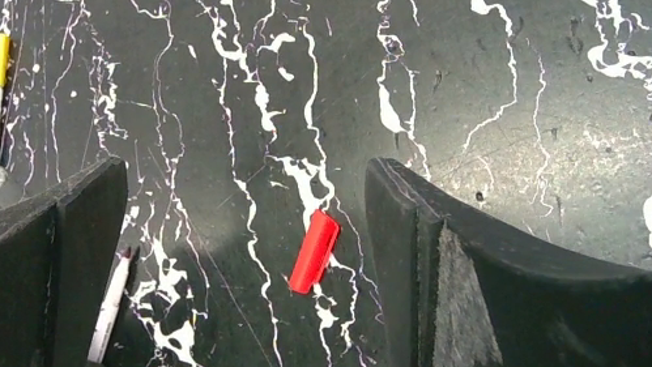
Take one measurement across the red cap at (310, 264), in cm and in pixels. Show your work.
Actual size ≈ 4.0 cm
Edges: (300, 293), (328, 217)
Apparent size = √((328 - 300)² + (293 - 217)²) = 81 px
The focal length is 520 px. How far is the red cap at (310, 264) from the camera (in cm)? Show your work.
Distance = focal length · actual size / apparent size = 520 · 4.0 / 81 = 25.7 cm
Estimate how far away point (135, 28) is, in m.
0.354
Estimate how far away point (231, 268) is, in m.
0.286
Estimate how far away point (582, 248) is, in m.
0.218
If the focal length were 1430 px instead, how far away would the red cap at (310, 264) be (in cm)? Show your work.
Distance = focal length · actual size / apparent size = 1430 · 4.0 / 81 = 70.6 cm
